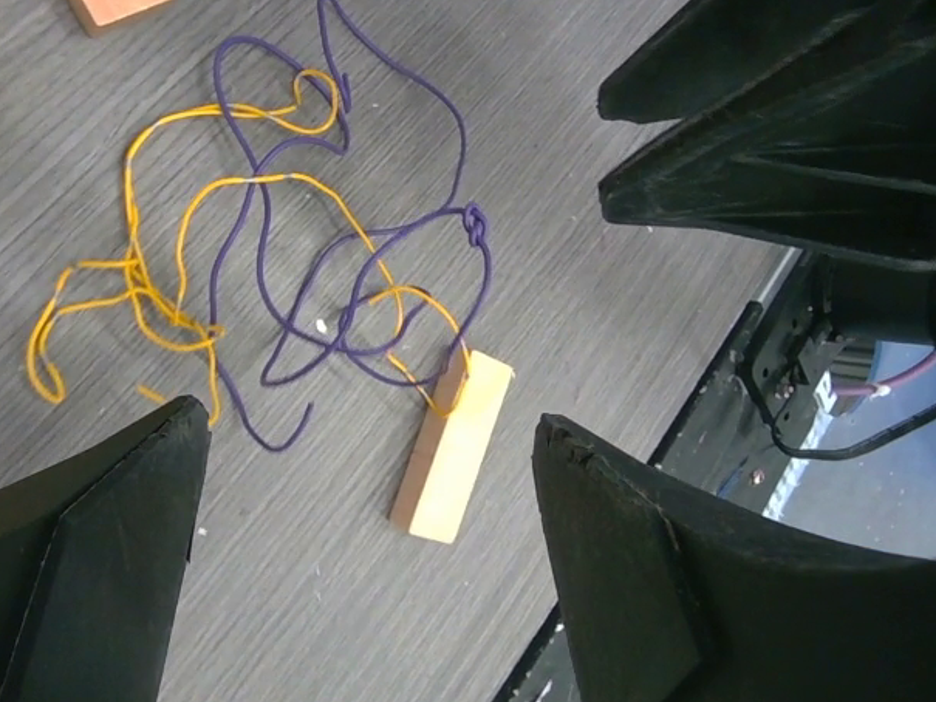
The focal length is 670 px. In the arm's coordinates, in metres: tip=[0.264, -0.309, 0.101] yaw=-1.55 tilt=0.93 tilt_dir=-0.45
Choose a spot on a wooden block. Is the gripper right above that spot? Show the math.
Wooden block: at (454, 447)
Spot straight below the gripper: (233, 377)
Offset right in the picture ≈ 0.083 m
Offset up in the picture ≈ -0.032 m
Picture right, in the arm's axes = (cos(yaw), sin(yaw)) = (cos(-1.55), sin(-1.55)) = (0.021, -1.000)
Picture up, in the arm's axes = (-sin(yaw), cos(yaw)) = (1.000, 0.021)
Move = offset right × picture right + offset up × picture up = 0.083 × (0.021, -1.000) + (-0.032) × (1.000, 0.021) = (-0.030, -0.084) m
Target = tip + move = (0.264, -0.309) + (-0.030, -0.084) = (0.234, -0.393) m
Length of the move = √((-0.030)² + (-0.084)²) = 0.089 m
Lined up (within 0.02 m)? 0.089 ≥ 0.02, so no
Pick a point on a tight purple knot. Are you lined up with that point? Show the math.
Tight purple knot: at (474, 228)
Spot straight below the gripper: (233, 377)
Offset right in the picture ≈ 0.100 m
Offset up in the picture ≈ 0.055 m
Picture right, in the arm's axes = (cos(yaw), sin(yaw)) = (cos(-1.55), sin(-1.55)) = (0.021, -1.000)
Picture up, in the arm's axes = (-sin(yaw), cos(yaw)) = (1.000, 0.021)
Move = offset right × picture right + offset up × picture up = 0.100 × (0.021, -1.000) + 0.055 × (1.000, 0.021) = (0.057, -0.099) m
Target = tip + move = (0.264, -0.309) + (0.057, -0.099) = (0.321, -0.408) m
Length of the move = √(0.057² + (-0.099)²) = 0.114 m
Lined up (within 0.02 m)? 0.114 ≥ 0.02, so no
